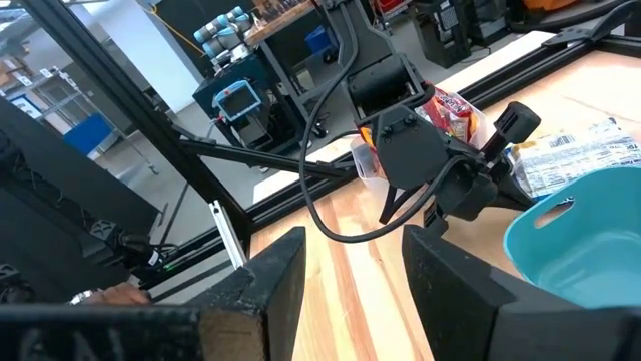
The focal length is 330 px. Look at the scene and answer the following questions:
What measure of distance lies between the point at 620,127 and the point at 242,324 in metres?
0.555

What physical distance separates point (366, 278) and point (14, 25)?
5289 mm

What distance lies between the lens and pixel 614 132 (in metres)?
0.411

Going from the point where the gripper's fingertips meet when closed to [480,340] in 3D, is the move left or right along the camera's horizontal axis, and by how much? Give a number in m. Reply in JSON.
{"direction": "right", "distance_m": 0.020}

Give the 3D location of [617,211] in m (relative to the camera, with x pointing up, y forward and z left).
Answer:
(-0.029, 0.310, -0.286)

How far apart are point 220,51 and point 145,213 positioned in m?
1.766

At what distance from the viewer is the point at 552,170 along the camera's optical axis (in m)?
0.387

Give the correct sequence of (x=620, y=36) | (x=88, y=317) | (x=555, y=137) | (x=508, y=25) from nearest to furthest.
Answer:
(x=88, y=317)
(x=555, y=137)
(x=620, y=36)
(x=508, y=25)

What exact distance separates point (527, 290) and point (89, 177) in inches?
134.01

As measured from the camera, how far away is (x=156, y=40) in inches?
174.95

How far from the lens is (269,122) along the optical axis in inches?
116.17

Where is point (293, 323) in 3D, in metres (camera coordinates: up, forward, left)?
(-0.038, 0.085, 0.008)

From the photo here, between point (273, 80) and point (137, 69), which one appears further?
point (137, 69)

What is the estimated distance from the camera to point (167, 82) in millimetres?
4756

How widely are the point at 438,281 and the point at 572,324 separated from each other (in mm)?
38

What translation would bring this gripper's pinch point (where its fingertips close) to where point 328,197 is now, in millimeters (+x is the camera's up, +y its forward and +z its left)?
(-12, 520, -1)

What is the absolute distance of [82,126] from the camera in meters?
3.620

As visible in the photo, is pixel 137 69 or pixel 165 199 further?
pixel 137 69

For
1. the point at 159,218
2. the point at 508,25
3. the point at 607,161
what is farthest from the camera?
the point at 159,218

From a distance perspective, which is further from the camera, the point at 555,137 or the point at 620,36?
the point at 620,36

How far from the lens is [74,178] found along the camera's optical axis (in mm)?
2624

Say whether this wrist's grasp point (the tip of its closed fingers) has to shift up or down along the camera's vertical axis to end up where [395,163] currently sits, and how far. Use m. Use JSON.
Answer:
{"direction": "up", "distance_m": 0.034}

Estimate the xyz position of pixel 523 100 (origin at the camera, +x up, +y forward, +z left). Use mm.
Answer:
(139, 552, -347)

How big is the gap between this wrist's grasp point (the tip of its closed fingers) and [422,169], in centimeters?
20.3

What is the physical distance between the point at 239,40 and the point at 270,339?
8.891 feet

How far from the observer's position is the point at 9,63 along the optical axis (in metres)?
3.811

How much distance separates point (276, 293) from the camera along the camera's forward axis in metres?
0.066
